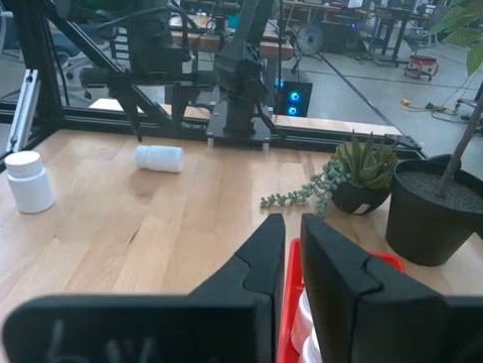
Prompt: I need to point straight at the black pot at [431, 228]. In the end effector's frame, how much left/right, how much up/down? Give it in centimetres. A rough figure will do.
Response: 18 cm right, 13 cm down

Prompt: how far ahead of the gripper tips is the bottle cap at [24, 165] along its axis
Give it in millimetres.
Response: 267 mm

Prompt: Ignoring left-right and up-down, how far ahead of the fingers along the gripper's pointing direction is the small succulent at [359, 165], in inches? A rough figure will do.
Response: 13 in

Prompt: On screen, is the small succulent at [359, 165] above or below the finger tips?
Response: Above

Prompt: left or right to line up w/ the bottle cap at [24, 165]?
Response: Left

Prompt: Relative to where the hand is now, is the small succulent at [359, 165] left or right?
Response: Right

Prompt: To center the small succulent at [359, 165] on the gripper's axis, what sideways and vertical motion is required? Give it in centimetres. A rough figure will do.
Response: 12 cm right, 8 cm down

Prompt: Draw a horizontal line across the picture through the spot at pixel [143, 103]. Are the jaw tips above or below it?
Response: Below

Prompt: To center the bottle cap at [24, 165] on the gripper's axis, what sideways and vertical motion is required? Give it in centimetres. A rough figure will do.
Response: 29 cm left, 6 cm down

